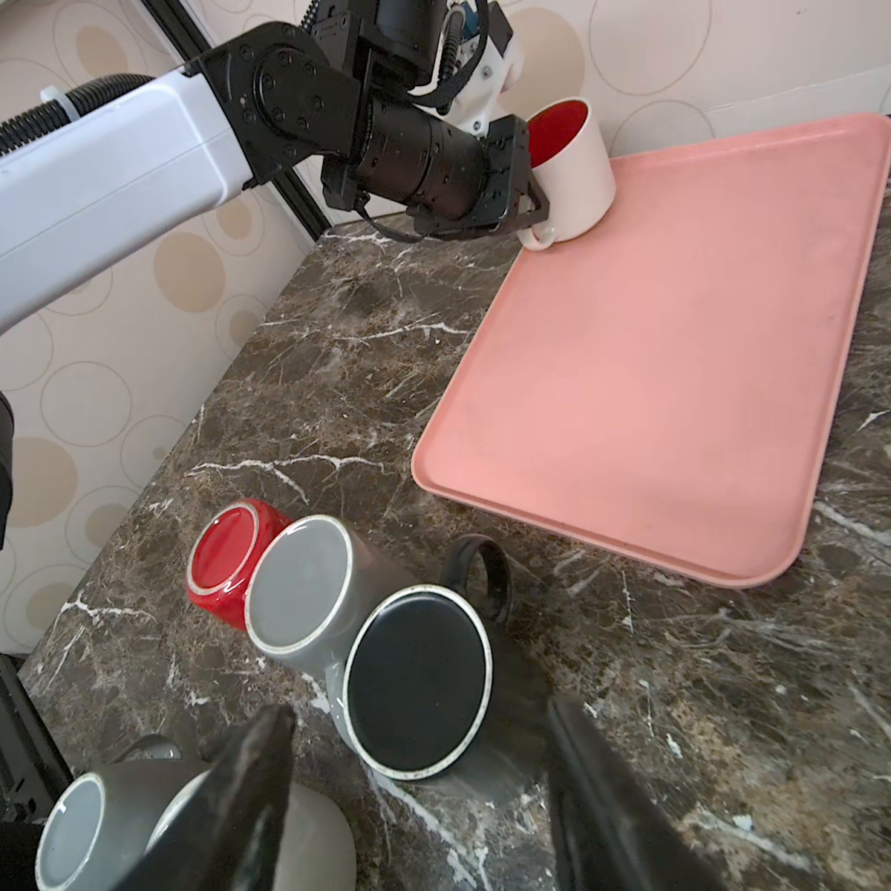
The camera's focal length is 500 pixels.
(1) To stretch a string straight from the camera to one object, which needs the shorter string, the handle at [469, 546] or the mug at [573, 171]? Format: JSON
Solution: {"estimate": "the handle"}
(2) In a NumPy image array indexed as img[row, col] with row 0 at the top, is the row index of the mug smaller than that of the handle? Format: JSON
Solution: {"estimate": "yes"}
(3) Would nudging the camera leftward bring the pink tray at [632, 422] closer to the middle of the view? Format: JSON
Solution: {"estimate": "no"}
